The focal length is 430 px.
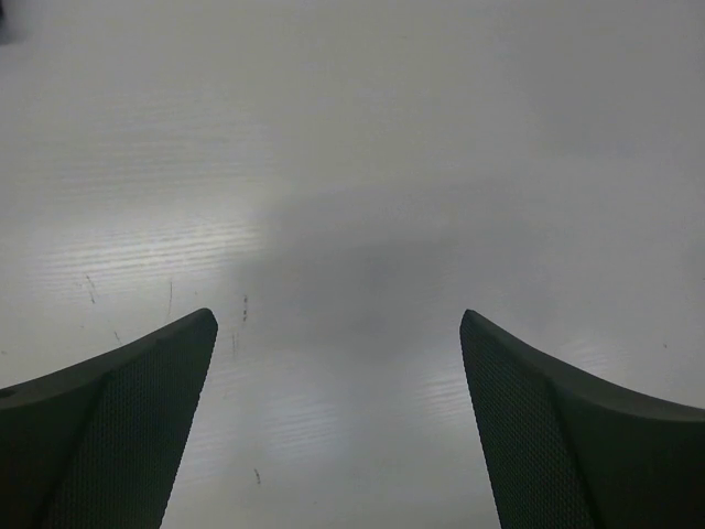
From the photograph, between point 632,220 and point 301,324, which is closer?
point 301,324

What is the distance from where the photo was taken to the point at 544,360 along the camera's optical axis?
0.325 feet

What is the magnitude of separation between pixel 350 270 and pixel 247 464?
0.170 meters

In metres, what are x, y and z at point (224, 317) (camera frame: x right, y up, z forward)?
(-0.095, -0.037, 0.321)

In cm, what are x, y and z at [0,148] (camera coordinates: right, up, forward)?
(-23.7, 8.1, 28.8)

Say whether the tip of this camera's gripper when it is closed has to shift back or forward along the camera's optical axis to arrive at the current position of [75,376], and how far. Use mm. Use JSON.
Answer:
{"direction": "back", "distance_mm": 62}

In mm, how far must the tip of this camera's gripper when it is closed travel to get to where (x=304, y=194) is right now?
192

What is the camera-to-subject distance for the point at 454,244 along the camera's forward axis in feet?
1.143

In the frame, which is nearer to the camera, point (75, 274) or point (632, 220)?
point (75, 274)

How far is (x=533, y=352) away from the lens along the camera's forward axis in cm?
10.4

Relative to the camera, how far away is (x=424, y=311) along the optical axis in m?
0.348

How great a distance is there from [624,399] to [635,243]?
1.200ft

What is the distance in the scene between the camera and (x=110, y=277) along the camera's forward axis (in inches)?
12.02

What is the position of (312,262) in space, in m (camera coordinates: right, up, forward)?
(-0.031, 0.004, 0.329)

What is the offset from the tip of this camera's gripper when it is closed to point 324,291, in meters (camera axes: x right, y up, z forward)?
(-0.015, -0.001, 0.183)

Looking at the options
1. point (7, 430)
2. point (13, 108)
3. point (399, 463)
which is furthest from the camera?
point (399, 463)

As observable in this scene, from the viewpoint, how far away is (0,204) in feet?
0.952

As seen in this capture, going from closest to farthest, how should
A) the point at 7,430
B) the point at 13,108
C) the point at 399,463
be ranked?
1. the point at 7,430
2. the point at 13,108
3. the point at 399,463

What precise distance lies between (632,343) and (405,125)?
0.918 ft

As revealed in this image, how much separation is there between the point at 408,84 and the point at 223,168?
15.5 centimetres

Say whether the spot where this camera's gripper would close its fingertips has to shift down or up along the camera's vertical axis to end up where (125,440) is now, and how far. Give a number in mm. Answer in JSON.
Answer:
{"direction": "down", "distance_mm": 20}

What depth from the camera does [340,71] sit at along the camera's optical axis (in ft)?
1.062

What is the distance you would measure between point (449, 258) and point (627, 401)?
0.277 metres

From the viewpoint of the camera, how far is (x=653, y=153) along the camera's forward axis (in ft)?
1.231

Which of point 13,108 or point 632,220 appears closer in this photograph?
point 13,108

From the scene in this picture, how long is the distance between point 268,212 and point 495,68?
8.43 inches

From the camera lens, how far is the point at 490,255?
1.162ft
